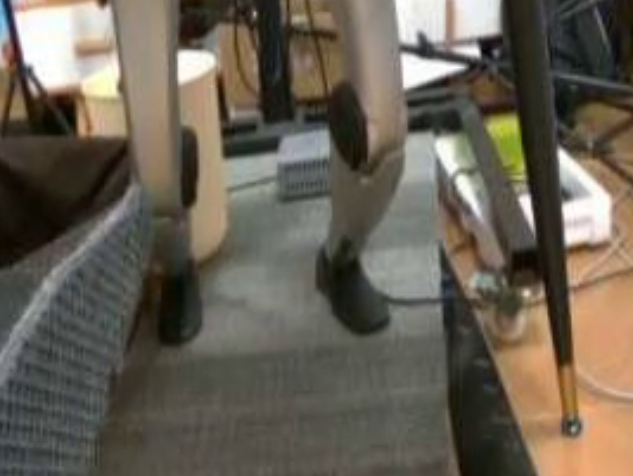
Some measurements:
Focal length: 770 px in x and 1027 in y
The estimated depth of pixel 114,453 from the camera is one hundred nine centimetres.
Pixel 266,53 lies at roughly one hundred eighty-five centimetres from the camera.
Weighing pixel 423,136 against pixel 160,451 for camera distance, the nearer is pixel 160,451.
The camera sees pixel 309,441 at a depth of one hundred three centimetres.
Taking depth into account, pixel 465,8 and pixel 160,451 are one hundred fifty-one centimetres apart.
